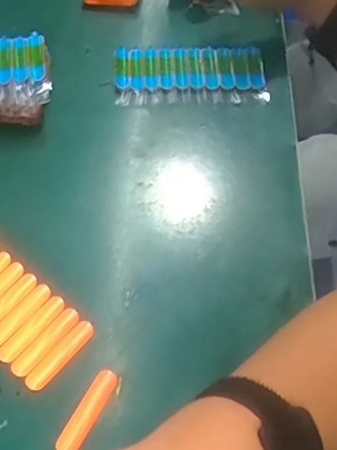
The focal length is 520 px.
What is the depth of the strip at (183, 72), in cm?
54.1
